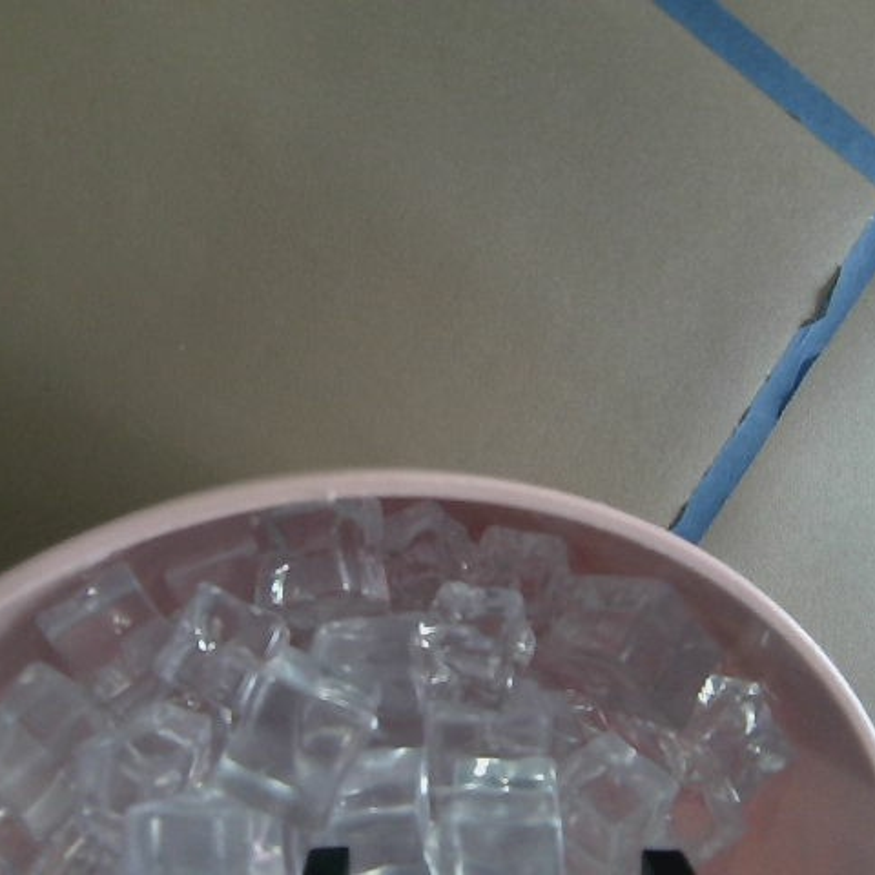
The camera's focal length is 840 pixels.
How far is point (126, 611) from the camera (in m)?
0.174
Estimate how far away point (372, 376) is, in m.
0.217
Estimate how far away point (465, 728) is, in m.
0.165
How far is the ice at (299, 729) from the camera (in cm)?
15.1
